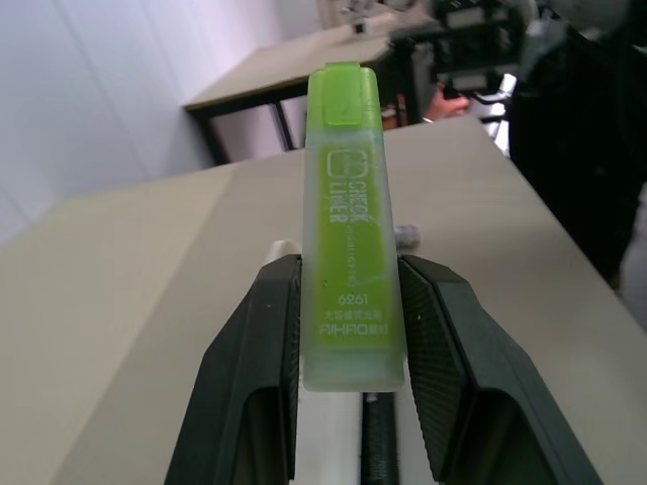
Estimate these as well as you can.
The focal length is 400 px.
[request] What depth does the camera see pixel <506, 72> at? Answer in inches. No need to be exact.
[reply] Estimated at 9 in.
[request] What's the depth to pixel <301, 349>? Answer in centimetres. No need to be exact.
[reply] It's 9 cm away.
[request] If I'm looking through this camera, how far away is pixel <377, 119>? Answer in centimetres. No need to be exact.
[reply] Approximately 11 cm.
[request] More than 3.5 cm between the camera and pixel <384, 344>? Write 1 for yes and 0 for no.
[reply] 1
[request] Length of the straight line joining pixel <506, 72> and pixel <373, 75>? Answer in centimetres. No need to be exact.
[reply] 16 cm
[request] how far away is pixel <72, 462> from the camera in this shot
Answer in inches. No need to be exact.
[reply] About 10 in from the camera.
